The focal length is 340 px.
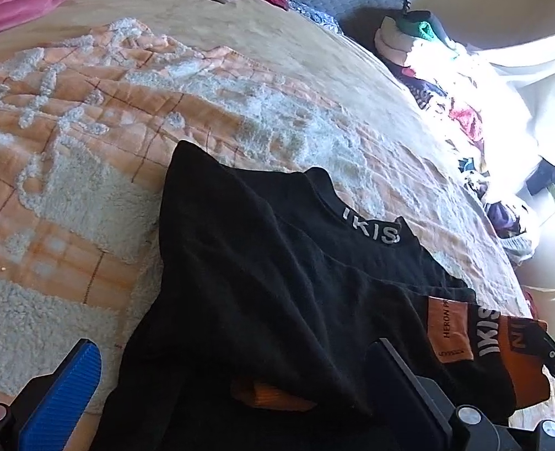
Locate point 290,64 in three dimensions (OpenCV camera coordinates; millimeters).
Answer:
(36, -349, 683)

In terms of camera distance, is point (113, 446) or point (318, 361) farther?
point (318, 361)

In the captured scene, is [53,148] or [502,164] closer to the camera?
[53,148]

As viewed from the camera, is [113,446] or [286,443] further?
[286,443]

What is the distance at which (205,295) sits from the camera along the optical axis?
0.594 ft

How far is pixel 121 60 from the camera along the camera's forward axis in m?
0.335

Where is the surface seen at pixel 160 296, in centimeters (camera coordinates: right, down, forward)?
(-6.4, 3.9, 17.8)

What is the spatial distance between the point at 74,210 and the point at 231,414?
0.525 ft

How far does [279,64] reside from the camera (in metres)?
0.643

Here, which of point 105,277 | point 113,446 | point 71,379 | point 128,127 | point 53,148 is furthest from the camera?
point 128,127

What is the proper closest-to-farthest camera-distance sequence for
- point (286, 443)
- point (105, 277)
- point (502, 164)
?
point (286, 443) → point (105, 277) → point (502, 164)

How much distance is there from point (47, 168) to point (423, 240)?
447 mm

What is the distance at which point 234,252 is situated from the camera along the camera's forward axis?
0.210 metres

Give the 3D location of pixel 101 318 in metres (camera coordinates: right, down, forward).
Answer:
(-0.097, 0.051, 0.165)

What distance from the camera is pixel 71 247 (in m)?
0.179

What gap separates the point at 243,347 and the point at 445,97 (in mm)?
1758

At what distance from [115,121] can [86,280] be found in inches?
6.26

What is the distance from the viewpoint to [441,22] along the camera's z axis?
1.638 meters

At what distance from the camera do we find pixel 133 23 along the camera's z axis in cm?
39.6

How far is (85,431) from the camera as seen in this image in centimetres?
11.8

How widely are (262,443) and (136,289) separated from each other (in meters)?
0.115

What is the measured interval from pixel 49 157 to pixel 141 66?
202 mm

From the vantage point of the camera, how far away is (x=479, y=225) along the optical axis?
0.654 meters
